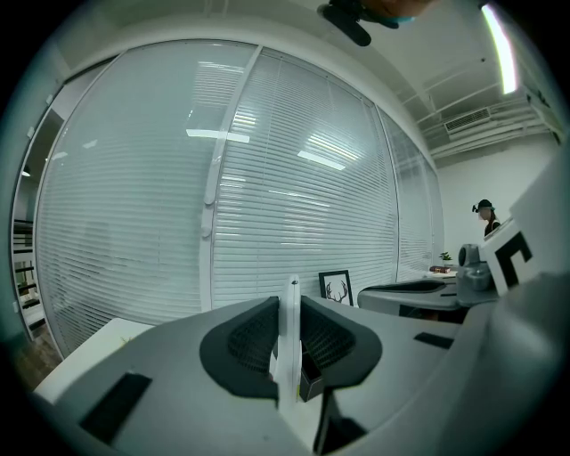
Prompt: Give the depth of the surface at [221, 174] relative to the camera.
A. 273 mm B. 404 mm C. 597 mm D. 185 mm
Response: B. 404 mm

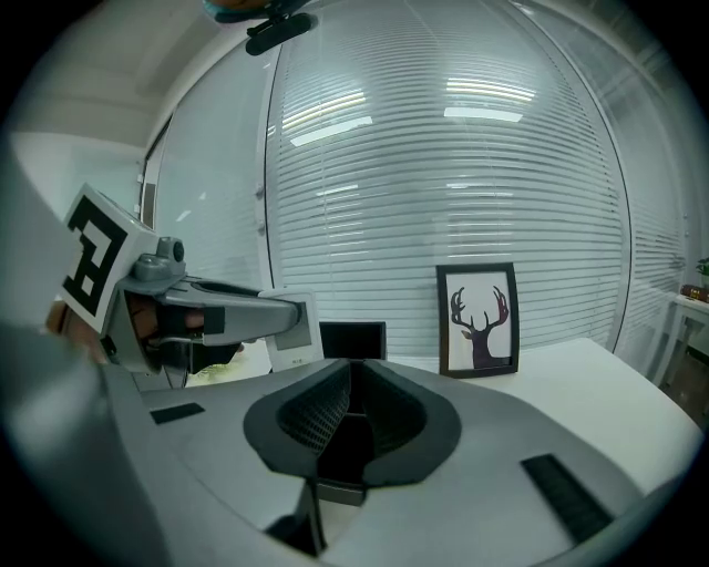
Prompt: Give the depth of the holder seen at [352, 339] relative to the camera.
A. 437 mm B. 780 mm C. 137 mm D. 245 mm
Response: D. 245 mm

